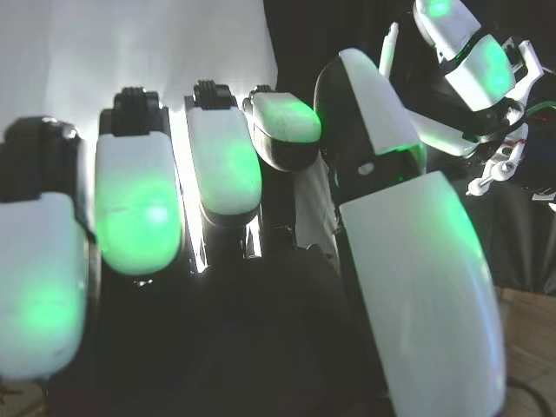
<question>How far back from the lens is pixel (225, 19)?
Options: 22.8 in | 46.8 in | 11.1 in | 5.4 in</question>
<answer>22.8 in</answer>
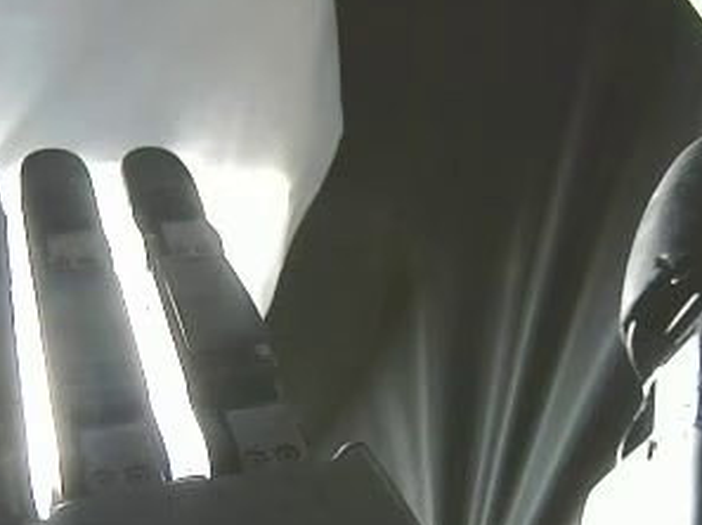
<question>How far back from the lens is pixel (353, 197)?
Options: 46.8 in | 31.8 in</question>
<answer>46.8 in</answer>
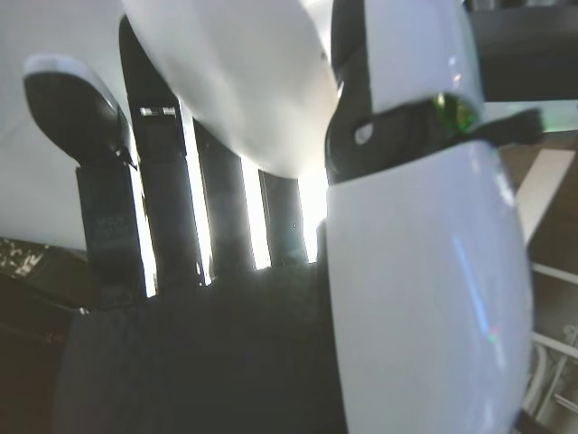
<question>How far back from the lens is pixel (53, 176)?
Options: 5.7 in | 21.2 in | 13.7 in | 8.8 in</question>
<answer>13.7 in</answer>
